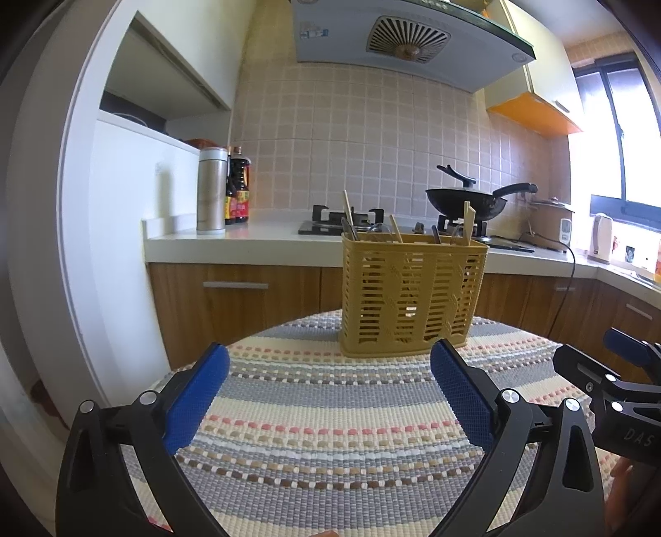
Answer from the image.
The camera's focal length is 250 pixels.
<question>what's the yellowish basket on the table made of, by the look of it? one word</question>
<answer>Plastic</answer>
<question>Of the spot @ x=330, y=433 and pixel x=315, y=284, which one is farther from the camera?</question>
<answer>Pixel x=315, y=284</answer>
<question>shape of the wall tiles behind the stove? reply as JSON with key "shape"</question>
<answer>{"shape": "square"}</answer>
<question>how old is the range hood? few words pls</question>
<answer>Can't tell from the photo</answer>
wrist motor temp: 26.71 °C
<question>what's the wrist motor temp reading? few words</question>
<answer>26.71 °C</answer>
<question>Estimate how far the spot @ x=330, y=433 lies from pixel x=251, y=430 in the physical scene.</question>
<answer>7.0 centimetres</answer>
